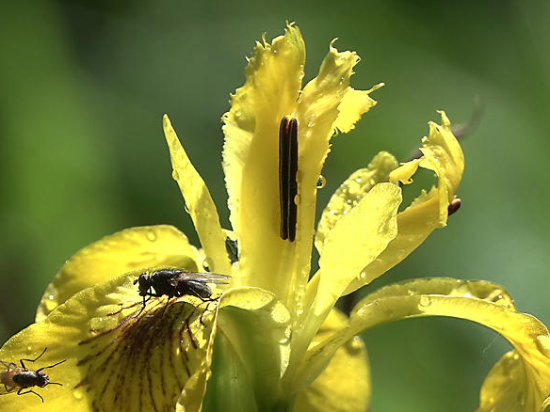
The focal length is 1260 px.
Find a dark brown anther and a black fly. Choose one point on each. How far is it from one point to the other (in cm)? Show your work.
Dark brown anther: pixel (287, 178), depth ≈ 16.0 cm
Black fly: pixel (177, 284), depth ≈ 15.0 cm
Gap across the image ≈ 2.0 cm
Depth gap = 16.0 - 15.0 = 1.0 cm
Total distance = √(gap across the image² + depth gap²) = √(2.0² + 1.0²) = 2.2 cm
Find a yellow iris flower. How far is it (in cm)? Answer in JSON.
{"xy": [298, 351], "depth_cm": 15.6}
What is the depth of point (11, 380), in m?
0.146
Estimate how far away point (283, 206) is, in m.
0.161
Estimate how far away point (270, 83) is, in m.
0.161
